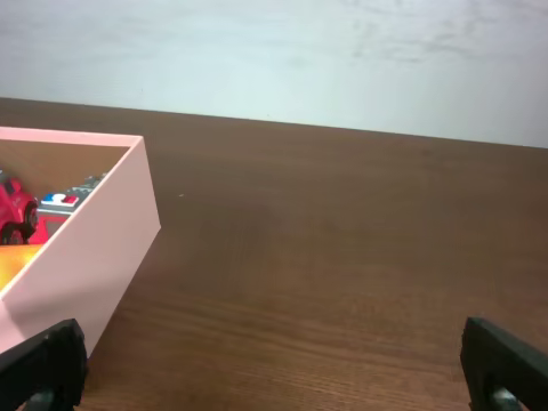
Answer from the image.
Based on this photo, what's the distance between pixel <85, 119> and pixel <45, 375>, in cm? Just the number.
61.4
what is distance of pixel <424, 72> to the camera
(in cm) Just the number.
52.9
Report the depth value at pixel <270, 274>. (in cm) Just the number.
33.2
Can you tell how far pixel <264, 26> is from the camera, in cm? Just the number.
53.5
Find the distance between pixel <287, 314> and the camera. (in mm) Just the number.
297
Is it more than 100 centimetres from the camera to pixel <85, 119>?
no
